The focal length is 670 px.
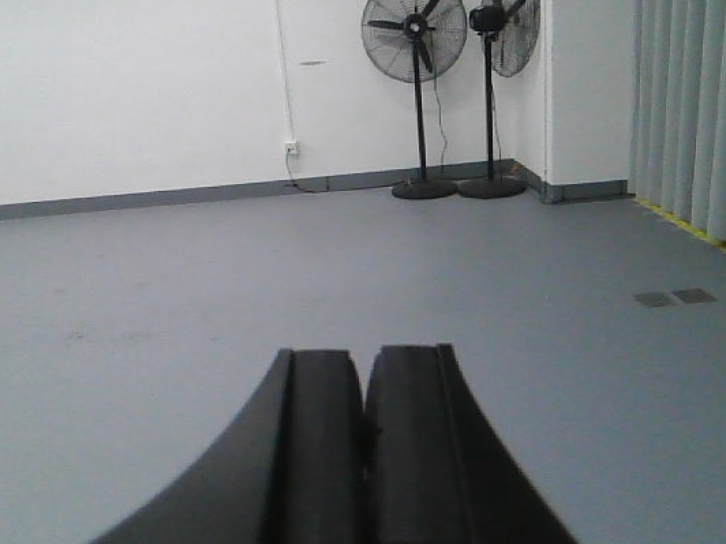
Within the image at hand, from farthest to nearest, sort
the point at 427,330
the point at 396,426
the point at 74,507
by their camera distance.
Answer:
1. the point at 427,330
2. the point at 74,507
3. the point at 396,426

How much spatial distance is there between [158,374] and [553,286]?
141.1cm

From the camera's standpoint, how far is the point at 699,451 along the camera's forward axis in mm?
1568

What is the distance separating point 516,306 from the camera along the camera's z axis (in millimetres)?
2376

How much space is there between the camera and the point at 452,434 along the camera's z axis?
9.7 centimetres

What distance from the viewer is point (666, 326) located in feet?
7.029

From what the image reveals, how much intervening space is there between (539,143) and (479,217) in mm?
561

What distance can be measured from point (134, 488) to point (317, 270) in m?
1.401

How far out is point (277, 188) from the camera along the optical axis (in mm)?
4152

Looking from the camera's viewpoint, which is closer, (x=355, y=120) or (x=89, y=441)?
(x=89, y=441)

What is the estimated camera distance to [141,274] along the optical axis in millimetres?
2992

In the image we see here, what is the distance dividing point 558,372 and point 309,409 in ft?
6.328

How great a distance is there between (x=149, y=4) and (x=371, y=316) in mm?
2508

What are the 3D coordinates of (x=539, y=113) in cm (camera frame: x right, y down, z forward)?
(92.4, -82.9, 348.4)

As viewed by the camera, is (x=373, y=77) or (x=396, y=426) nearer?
(x=396, y=426)

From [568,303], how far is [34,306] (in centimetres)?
206.9

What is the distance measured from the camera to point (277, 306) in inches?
99.60

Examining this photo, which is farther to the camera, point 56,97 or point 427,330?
point 56,97

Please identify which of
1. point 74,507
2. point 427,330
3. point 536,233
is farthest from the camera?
point 536,233

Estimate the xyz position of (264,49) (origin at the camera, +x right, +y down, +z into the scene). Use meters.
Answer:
(-0.579, -1.302, 3.869)

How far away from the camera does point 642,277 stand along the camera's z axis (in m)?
2.519

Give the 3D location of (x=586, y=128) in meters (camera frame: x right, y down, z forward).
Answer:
(1.118, -0.720, 3.351)

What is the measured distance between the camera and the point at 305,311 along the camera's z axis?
97.17 inches
